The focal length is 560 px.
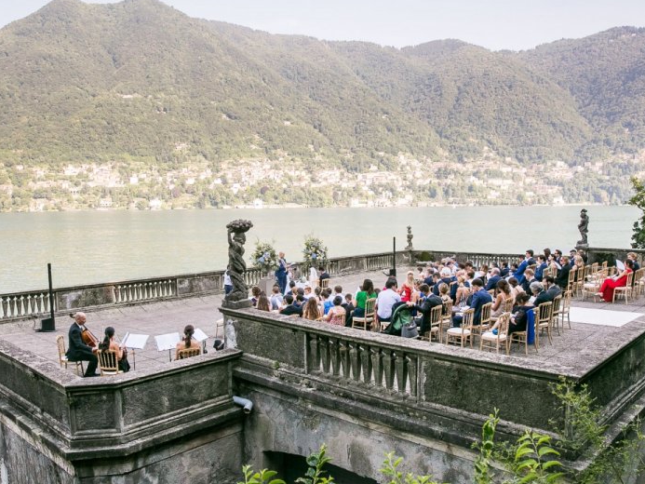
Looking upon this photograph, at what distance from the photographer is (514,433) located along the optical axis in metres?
5.57

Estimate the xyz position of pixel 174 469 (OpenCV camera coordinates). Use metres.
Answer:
(-2.02, 3.11, 7.52)

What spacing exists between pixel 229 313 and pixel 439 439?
13.2 ft

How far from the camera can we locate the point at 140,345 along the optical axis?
932cm

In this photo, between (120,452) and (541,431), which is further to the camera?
(120,452)

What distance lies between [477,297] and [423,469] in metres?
4.92

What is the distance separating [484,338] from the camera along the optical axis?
9.90 metres

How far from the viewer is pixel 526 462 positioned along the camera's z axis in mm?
2948

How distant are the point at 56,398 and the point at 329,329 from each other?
3.63 metres

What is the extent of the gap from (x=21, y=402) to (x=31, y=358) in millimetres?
639

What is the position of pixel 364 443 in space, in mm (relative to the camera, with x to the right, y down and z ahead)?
(519, 2505, 6896)

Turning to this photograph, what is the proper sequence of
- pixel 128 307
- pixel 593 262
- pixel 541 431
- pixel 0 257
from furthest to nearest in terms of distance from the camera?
pixel 0 257 → pixel 593 262 → pixel 128 307 → pixel 541 431

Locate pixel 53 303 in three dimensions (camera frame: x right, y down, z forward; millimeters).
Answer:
(-7132, 1646, 14650)

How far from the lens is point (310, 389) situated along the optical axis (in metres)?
7.53

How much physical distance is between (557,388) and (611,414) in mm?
1350

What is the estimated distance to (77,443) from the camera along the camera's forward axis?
669 cm

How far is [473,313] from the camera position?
10.4 metres

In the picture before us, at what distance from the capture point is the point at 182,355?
32.0 feet

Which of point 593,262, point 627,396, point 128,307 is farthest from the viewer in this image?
point 593,262

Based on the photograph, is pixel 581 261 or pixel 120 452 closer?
pixel 120 452

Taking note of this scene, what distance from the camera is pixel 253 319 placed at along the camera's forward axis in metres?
8.47

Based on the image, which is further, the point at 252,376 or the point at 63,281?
the point at 63,281

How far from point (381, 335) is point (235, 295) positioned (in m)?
2.83
